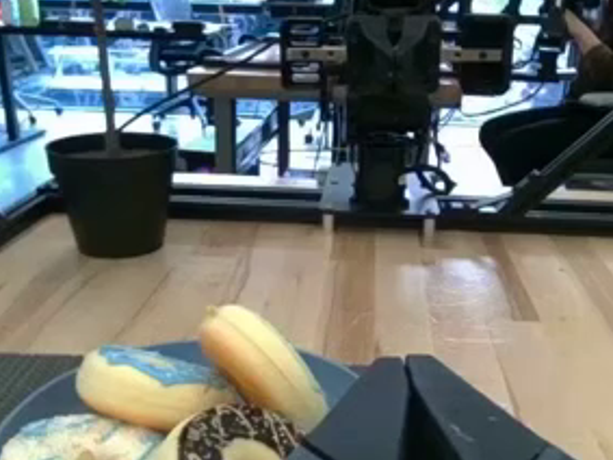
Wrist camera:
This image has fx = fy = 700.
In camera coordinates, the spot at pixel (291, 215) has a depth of 76.8cm.
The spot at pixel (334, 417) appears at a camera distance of 8.0cm.
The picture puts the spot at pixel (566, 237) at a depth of 72.8cm.
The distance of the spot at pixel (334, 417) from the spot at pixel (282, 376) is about 26.5cm.
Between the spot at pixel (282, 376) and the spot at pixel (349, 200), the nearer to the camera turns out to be the spot at pixel (282, 376).
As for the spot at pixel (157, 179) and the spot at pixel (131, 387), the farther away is the spot at pixel (157, 179).
